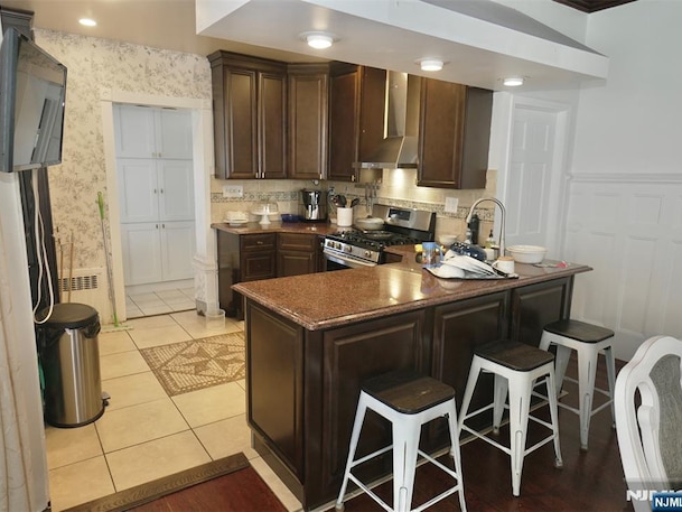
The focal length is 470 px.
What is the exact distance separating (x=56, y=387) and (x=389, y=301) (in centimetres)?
205

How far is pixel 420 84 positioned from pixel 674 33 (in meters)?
1.77

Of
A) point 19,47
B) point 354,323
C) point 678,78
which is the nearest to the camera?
point 19,47

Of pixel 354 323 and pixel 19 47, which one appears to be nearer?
pixel 19 47

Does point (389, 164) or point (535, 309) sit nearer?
point (535, 309)

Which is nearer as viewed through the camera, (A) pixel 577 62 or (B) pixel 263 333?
(B) pixel 263 333

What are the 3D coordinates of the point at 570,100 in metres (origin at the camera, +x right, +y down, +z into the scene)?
(1.87, -1.27, 3.88)

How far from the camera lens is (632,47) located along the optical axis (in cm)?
357

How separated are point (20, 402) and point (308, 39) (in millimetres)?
1921

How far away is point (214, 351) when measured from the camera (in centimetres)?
397

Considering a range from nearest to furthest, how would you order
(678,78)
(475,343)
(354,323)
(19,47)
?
(19,47) < (354,323) < (475,343) < (678,78)

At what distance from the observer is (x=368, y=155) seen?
4405mm

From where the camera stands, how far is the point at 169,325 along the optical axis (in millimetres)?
4611

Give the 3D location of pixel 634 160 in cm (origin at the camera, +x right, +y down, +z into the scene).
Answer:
(223, -72, 363)

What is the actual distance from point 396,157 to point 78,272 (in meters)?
3.00

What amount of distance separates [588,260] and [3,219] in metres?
4.01

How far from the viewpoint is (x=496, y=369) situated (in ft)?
7.69

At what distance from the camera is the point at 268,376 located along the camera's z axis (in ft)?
7.54

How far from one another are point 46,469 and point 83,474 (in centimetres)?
38

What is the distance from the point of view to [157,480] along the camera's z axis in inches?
91.3

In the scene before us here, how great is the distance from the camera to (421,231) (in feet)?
13.7

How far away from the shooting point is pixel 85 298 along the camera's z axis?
432 cm

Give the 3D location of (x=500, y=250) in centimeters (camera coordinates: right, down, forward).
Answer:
(106, -4, 317)
